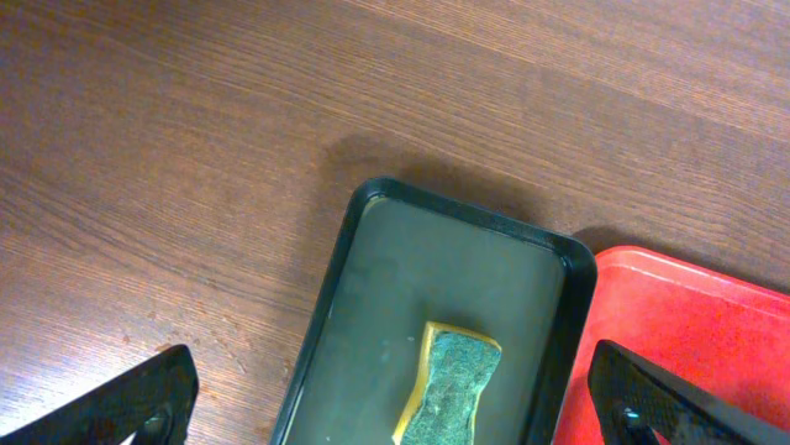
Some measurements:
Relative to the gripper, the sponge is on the right.
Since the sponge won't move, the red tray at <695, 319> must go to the left in the image to meet it.
